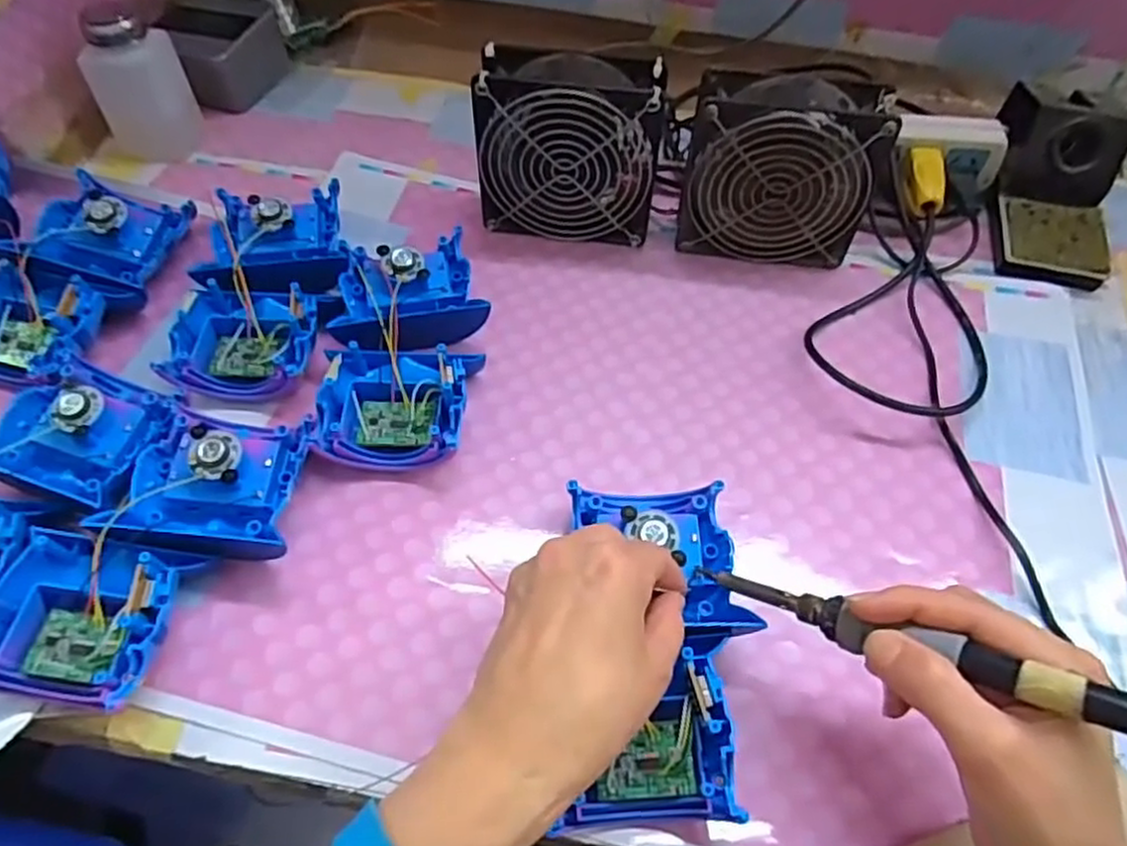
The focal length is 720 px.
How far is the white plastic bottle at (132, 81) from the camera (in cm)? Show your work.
Endpoints: (99, 2), (177, 162)
Actual size ≈ 13.3 cm
Size in the image = sqrt((177 - 99)^2 + (162 - 2)^2) = 178 px
Depth = focal length * actual size / size in the image = 720 * 13.3 / 178 = 53.8 cm
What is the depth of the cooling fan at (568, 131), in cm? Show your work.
Endpoints: (568, 51), (568, 240)
Actual size ≈ 13.1 cm
Size in the image = 240 - 51 = 189 px
Depth = focal length * actual size / size in the image = 720 * 13.1 / 189 = 49.9 cm
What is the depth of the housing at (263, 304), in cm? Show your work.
Endpoints: (334, 178), (254, 402)
Actual size ≈ 15.4 cm
Size in the image = sqrt((334 - 254)^2 + (402 - 178)^2) = 238 px
Depth = focal length * actual size / size in the image = 720 * 15.4 / 238 = 46.6 cm
